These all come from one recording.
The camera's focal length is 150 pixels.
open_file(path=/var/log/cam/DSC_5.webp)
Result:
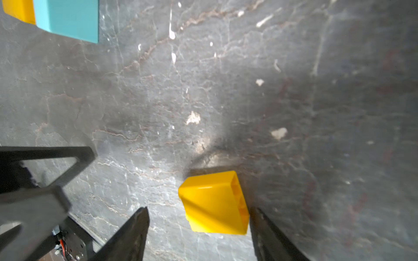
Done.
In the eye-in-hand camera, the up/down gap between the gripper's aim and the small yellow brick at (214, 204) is 0.4 inches up.
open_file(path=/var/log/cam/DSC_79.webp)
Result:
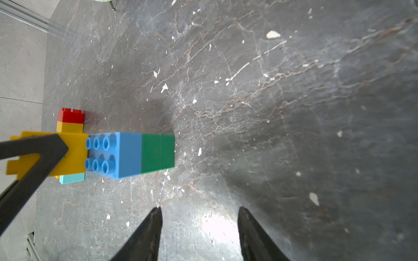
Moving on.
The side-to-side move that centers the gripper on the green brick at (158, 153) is 1.6 inches to the left.
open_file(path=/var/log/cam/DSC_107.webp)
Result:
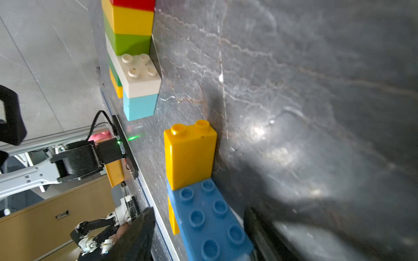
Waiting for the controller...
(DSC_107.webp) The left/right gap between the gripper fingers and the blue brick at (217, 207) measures 0.4 inches to the right.
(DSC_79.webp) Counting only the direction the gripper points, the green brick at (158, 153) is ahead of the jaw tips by 2.0 inches.
